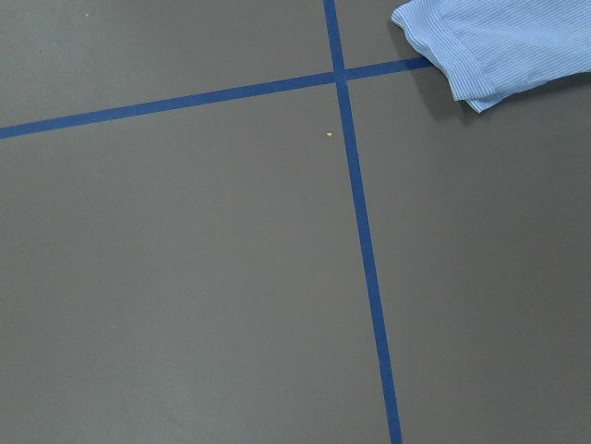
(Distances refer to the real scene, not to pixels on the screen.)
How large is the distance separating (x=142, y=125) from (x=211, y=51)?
0.291ft

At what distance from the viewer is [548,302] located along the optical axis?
0.364 metres

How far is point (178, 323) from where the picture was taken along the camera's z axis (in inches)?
14.75

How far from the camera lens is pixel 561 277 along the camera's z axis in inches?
14.33

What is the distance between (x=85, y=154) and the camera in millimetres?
380

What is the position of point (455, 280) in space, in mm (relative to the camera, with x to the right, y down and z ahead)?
(136, 48, 367)

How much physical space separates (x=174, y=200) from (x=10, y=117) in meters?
0.166

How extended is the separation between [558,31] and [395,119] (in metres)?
0.158

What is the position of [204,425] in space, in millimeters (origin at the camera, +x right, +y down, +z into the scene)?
(-79, 174, 373)

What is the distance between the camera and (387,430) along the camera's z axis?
36.7cm

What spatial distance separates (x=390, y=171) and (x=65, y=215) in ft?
0.944

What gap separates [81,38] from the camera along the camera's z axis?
1.253 feet

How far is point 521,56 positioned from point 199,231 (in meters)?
0.311

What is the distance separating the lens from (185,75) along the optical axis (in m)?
0.378

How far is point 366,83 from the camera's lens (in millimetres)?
373

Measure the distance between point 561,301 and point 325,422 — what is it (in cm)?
22.6

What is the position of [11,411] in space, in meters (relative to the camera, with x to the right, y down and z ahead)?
(-0.252, 0.165, 0.378)

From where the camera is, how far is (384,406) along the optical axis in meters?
0.368
